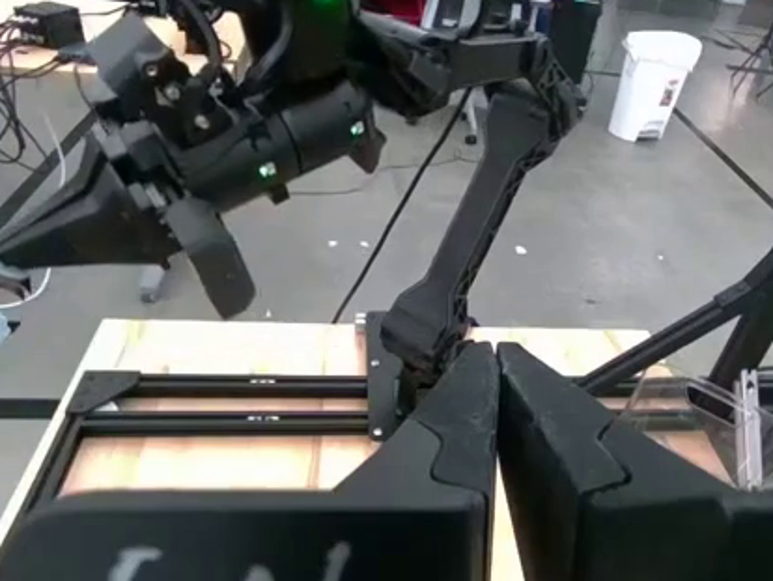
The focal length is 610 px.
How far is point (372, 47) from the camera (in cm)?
35.5
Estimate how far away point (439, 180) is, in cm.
305.9
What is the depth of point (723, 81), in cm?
505.7
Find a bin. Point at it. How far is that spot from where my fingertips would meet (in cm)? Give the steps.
Where the fingertips would meet: at (500, 374), depth ≈ 11.0 cm
Bin: at (660, 51), depth ≈ 350.7 cm
Forward = object depth - fingertip depth = 350.7 - 11.0 = 339.7 cm
Right of the fingertips ≈ 124.9 cm
Down from the fingertips ≈ -128.6 cm
Distance = sqrt(forward^2 + right^2 + down^2) = sqrt(339.7^2 + 124.9^2 + (-128.6)^2) = 384.1 cm
